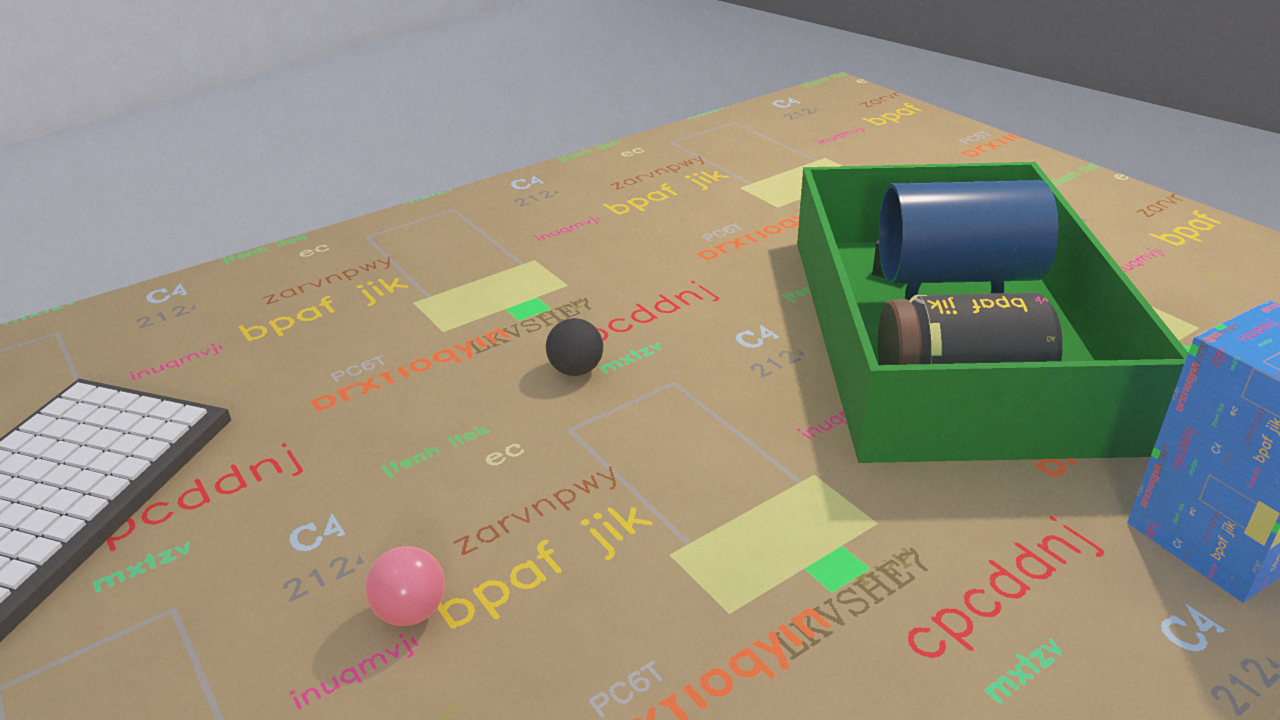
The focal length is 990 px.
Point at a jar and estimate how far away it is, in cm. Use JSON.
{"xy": [969, 329], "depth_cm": 65.7}
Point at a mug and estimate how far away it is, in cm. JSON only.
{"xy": [967, 233], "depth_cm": 71.4}
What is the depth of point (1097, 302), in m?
0.73
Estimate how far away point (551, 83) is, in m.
3.16
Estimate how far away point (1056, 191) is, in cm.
80.5
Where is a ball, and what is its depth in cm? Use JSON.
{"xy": [574, 347], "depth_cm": 71.1}
